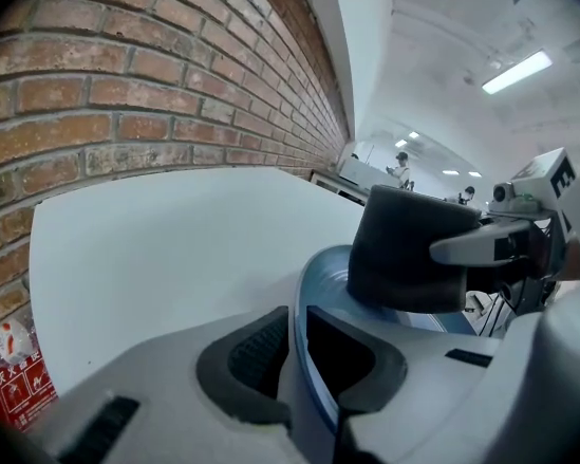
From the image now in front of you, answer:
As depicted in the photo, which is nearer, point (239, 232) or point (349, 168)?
point (239, 232)

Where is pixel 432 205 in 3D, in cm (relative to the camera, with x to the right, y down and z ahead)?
(11.7, -2.1, 10.3)

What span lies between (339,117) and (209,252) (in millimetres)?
1873

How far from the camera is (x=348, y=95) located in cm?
97.9

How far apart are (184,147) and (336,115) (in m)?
1.53

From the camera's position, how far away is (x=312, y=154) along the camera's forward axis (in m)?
1.25

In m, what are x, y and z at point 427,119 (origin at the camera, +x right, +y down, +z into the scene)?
(2.551, -2.097, 2.003)

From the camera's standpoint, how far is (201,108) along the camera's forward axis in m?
0.30

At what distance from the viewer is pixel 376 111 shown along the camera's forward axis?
7.658 feet

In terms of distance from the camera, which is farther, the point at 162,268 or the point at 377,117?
the point at 377,117

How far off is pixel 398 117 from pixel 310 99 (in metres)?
2.81

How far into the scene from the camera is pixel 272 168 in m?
0.71

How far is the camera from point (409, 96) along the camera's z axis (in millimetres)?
1961

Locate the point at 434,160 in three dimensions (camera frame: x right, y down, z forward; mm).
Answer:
(4043, -2011, 3265)

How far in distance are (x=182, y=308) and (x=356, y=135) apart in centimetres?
306.2

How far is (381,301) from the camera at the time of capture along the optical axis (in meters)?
0.14

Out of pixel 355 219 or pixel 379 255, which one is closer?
pixel 379 255

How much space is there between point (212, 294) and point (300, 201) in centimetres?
34.8

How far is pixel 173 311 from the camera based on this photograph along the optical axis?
10.8cm

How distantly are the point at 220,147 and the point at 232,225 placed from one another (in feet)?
1.06

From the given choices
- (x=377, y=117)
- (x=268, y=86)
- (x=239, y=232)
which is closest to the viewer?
(x=239, y=232)

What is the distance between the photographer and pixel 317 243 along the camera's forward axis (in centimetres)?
27.3

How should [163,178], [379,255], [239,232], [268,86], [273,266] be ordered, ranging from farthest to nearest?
[268,86], [163,178], [239,232], [273,266], [379,255]
